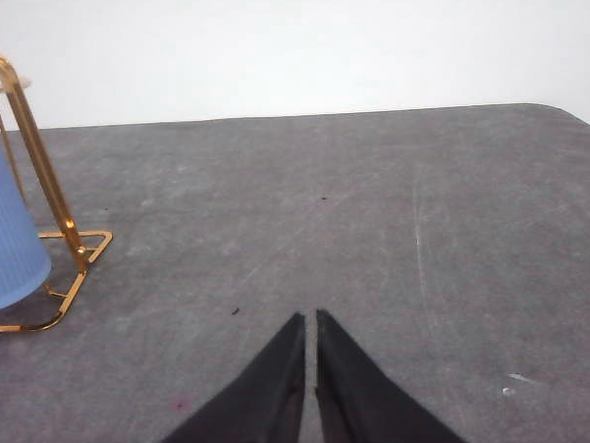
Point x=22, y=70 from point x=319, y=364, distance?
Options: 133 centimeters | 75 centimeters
75 centimeters
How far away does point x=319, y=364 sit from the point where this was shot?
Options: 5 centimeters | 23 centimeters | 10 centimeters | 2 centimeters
10 centimeters
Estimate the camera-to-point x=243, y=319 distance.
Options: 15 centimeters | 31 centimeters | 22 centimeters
31 centimeters
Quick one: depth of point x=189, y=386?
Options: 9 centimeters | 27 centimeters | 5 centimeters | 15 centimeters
27 centimeters
